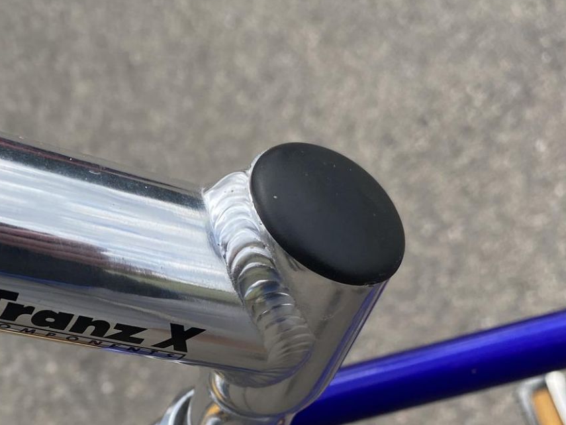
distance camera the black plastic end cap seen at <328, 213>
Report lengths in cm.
31.7 cm or so.
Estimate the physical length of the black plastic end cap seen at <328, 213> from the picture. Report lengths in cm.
It's 3.5 cm long.
